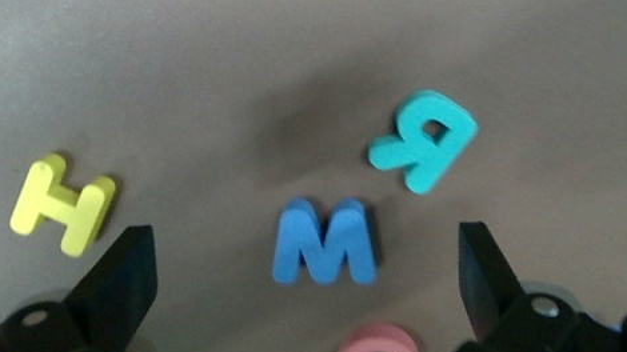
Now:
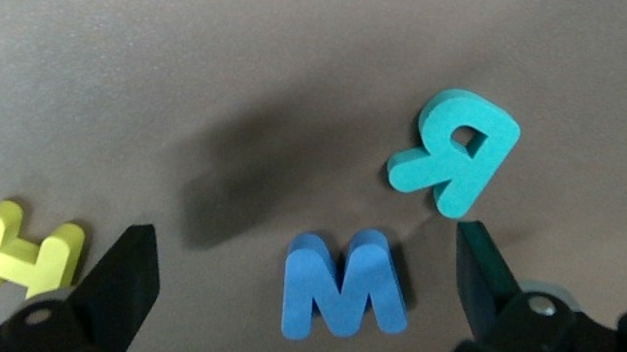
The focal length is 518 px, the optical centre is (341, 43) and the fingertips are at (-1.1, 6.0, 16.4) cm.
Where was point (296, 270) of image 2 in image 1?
[288, 227]
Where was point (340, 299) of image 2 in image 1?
[323, 253]
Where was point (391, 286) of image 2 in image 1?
[364, 245]
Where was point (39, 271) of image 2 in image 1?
[78, 213]
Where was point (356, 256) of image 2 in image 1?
[338, 219]
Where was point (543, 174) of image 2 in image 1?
[493, 163]
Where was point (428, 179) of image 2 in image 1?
[400, 160]
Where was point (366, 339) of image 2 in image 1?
[341, 287]
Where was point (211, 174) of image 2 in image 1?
[224, 144]
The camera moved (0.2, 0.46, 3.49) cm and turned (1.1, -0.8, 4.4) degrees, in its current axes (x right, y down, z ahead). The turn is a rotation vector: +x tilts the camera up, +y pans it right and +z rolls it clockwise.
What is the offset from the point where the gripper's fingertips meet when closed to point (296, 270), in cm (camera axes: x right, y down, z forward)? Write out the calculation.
Same point in image 1: (288, 227)
Lens distortion: small
Corrected for the turn = (288, 227) rotated by (-1.1, 0.8, -4.4) degrees = (310, 241)
Shift in y = 241 − 270 = -29 px
Pixels from centre = 241 − 43 = 198 px
Depth = (focal length × move down − pixels from centre × move ahead) ÷ shift = (518 × 0.46 − 198 × 3.49) ÷ (-29) = (238.28 − 691.02) ÷ (-29) = -452.74 ÷ (-29) = 15.6 cm
Right of the camera = (x − centre x) × depth ÷ focal length = (296 − 341) × 15.6 ÷ 518 = -1.4 cm
Down from the camera = (y − centre y) × depth ÷ focal length = (270 − 43) × 15.6 ÷ 518 = 6.8 cm
From the fingertips = (right, down, depth) − fingertips = (-1.4, 6.8, 15.6) − (-1.1, 6.0, 16.4) = (-0.3, 0.8, -0.8) cm
Between the fingers? yes
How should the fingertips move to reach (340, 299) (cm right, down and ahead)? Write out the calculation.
Same point in image 1: (323, 253)
Lens distortion: small
Corrected for the turn = (323, 253) rotated by (-1.1, 0.8, -4.4) degrees = (347, 265)
Shift in y = 265 − 299 = -34 px
Pixels from centre = 265 − 43 = 222 px
Depth = (focal length × move down − pixels from centre × move ahead) ÷ shift = (518 × 0.46 − 222 × 3.49) ÷ (-34) = (238.28 − 774.78) ÷ (-34) = -536.5 ÷ (-34) = 15.8 cm
Right of the camera = (x − centre x) × depth ÷ focal length = (340 − 341) × 15.8 ÷ 518 = 0.0 cm
Down from the camera = (y − centre y) × depth ÷ focal length = (299 − 43) × 15.8 ÷ 518 = 7.8 cm
From the fingertips = (right, down, depth) − fingertips = (0.0, 7.8, 15.8) − (-1.1, 6.0, 16.4) = (1.1, 1.8, -0.6) cm
Between the fingers? no
